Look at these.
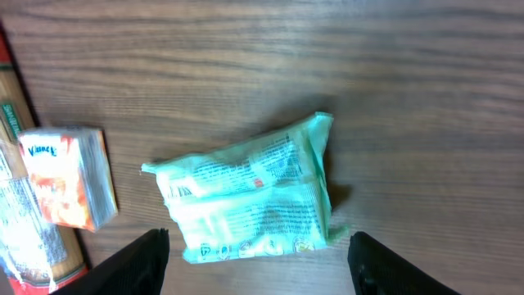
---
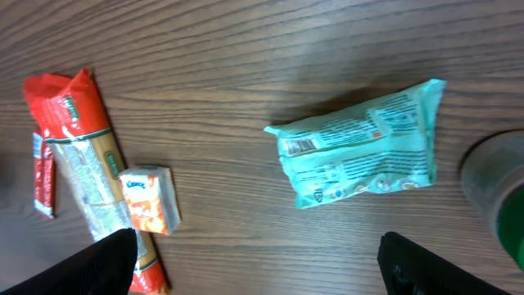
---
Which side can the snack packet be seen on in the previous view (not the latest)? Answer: Left
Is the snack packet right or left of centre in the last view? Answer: Right
